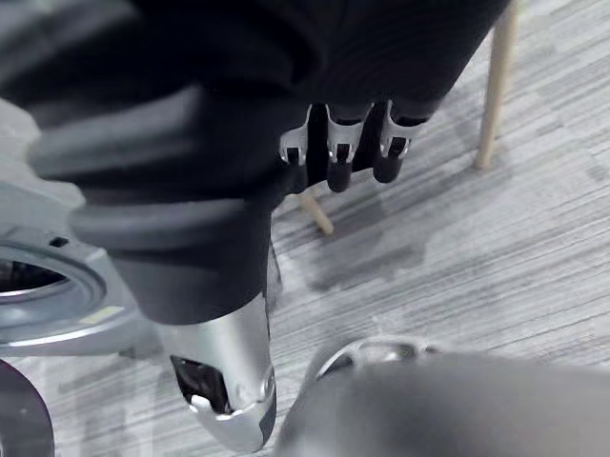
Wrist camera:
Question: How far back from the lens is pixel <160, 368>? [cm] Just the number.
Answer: 71.1

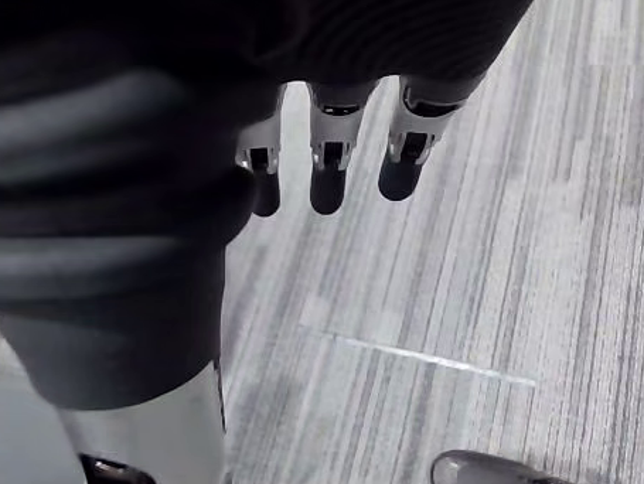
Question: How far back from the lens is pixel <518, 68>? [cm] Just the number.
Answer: 75.4

